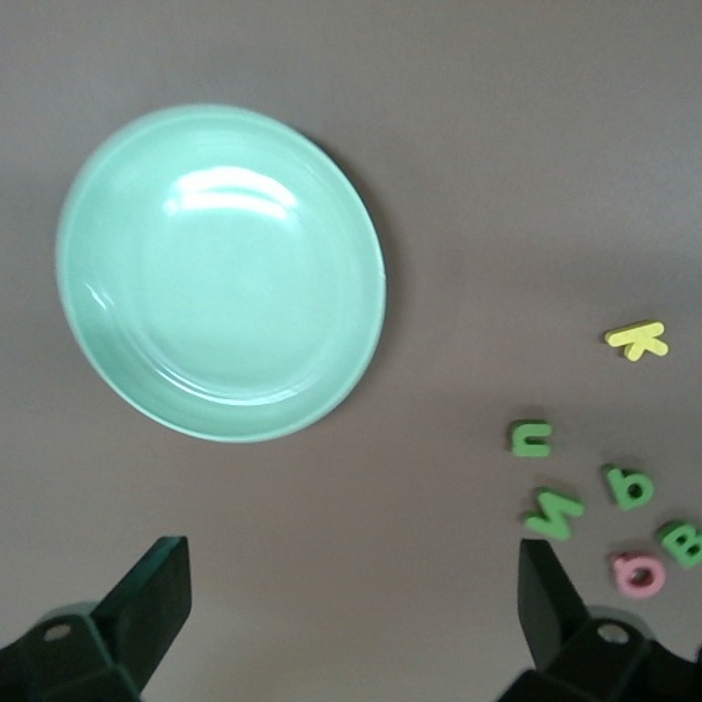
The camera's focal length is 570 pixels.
Measured from the fingertips in the gripper frame, the green plate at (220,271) lies 9.7 cm to the left, 9.9 cm up and 20.4 cm forward.
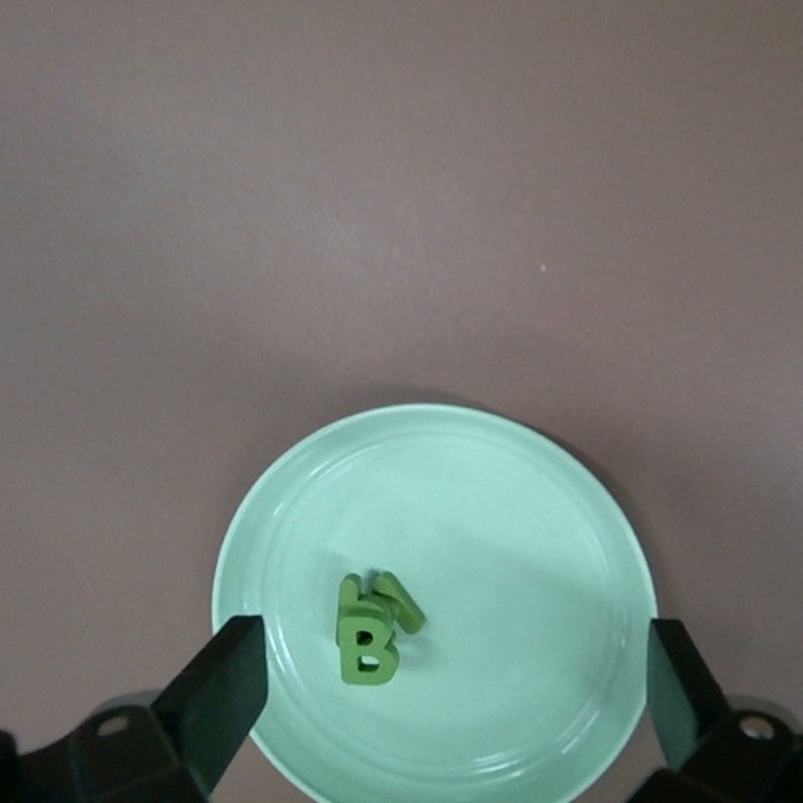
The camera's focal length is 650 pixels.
Measured from the fingertips in the gripper frame, the green plate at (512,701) lies 1.7 cm to the right, 9.0 cm down and 13.6 cm forward.
